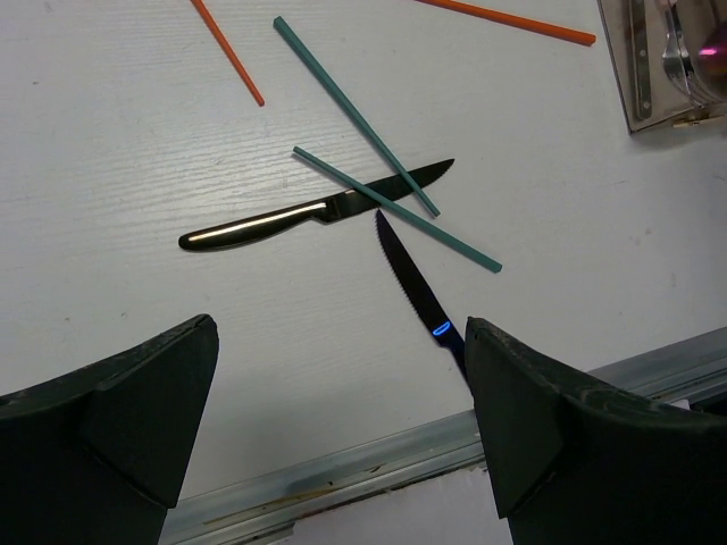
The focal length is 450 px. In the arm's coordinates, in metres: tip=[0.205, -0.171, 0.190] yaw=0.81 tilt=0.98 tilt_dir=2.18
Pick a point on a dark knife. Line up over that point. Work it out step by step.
Dark knife: at (332, 209)
Where the gripper would land: (280, 317)
Error right in the picture: about 0.037 m
Error up in the picture: about 0.080 m
Picture right, in the arm's axes = (cos(yaw), sin(yaw)) = (cos(0.81), sin(0.81)) = (0.689, 0.724)
Picture up, in the arm's axes = (-sin(yaw), cos(yaw)) = (-0.724, 0.689)
Move = error right * picture right + error up * picture up = 0.037 * (0.689, 0.724) + 0.080 * (-0.724, 0.689) = (-0.032, 0.082) m
New position = tip + move = (0.205, -0.171) + (-0.032, 0.082) = (0.173, -0.089) m
Distance to move = sqrt((-0.032)^2 + 0.082^2) = 0.088 m
Lined up already (within 0.02 m)? 0.088 >= 0.02, so no
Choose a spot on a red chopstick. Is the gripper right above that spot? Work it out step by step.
Red chopstick: at (561, 33)
Where the gripper would land: (280, 317)
Error right in the picture: about 0.237 m
Error up in the picture: about 0.244 m
Picture right, in the arm's axes = (cos(yaw), sin(yaw)) = (cos(0.81), sin(0.81)) = (0.689, 0.724)
Picture up, in the arm's axes = (-sin(yaw), cos(yaw)) = (-0.724, 0.689)
Move = error right * picture right + error up * picture up = 0.237 * (0.689, 0.724) + 0.244 * (-0.724, 0.689) = (-0.013, 0.340) m
New position = tip + move = (0.205, -0.171) + (-0.013, 0.340) = (0.192, 0.169) m
Distance to move = sqrt((-0.013)^2 + 0.340^2) = 0.340 m
Lined up (within 0.02 m)? 0.340 >= 0.02, so no
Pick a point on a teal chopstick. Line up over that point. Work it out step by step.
Teal chopstick: at (278, 23)
Where the gripper would land: (280, 317)
Error right in the picture: about -0.005 m
Error up in the picture: about 0.215 m
Picture right, in the arm's axes = (cos(yaw), sin(yaw)) = (cos(0.81), sin(0.81)) = (0.689, 0.724)
Picture up, in the arm's axes = (-sin(yaw), cos(yaw)) = (-0.724, 0.689)
Move = error right * picture right + error up * picture up = -0.005 * (0.689, 0.724) + 0.215 * (-0.724, 0.689) = (-0.159, 0.145) m
New position = tip + move = (0.205, -0.171) + (-0.159, 0.145) = (0.046, -0.026) m
Distance to move = sqrt((-0.159)^2 + 0.145^2) = 0.215 m
Lined up already (within 0.02 m)? 0.215 >= 0.02, so no
